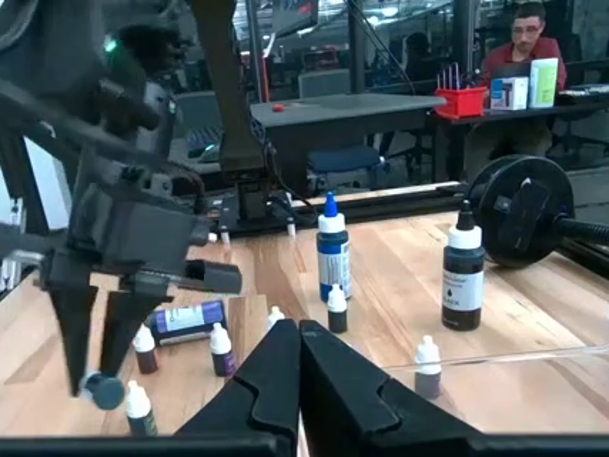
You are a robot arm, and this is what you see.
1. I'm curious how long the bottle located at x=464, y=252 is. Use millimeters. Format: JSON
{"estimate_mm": 121}
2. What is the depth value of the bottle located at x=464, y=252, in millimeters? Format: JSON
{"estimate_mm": 408}
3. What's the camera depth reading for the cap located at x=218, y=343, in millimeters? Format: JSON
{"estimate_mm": 403}
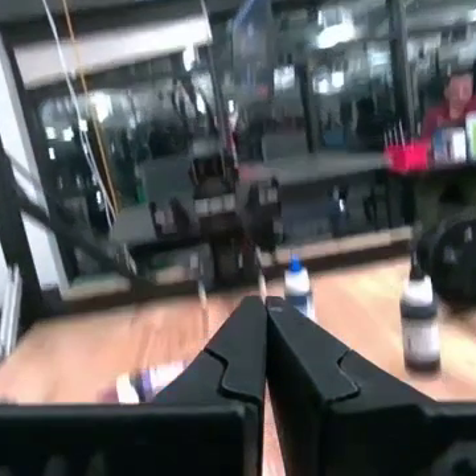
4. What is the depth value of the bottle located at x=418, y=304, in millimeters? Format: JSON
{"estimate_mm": 418}
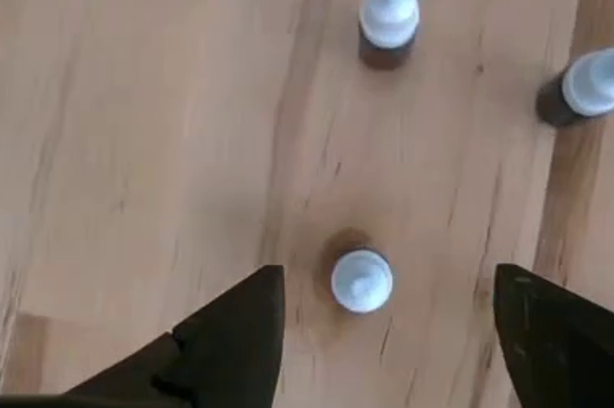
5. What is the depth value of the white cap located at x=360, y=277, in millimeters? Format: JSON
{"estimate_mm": 152}
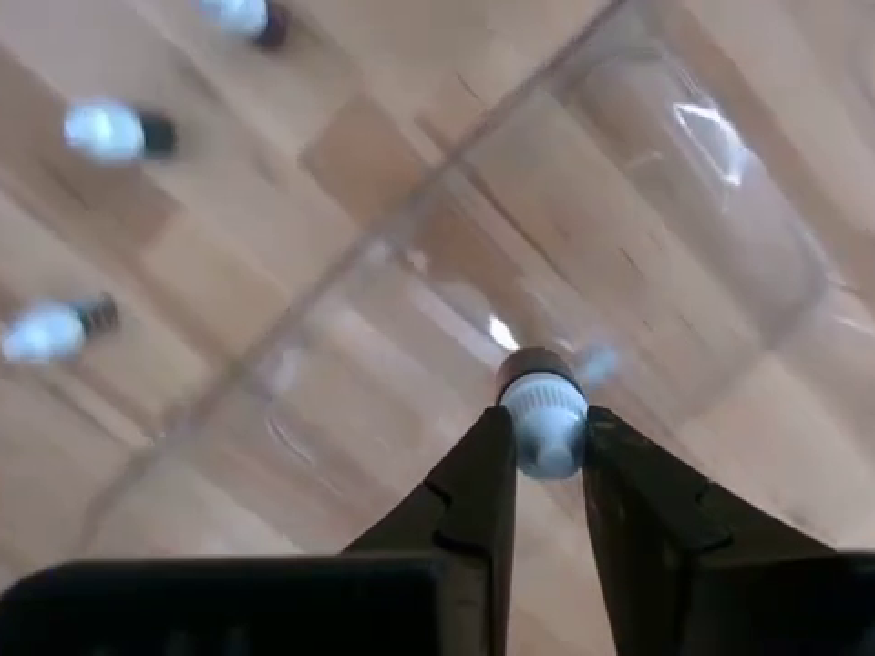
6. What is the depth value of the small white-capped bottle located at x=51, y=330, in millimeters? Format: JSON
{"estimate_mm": 210}
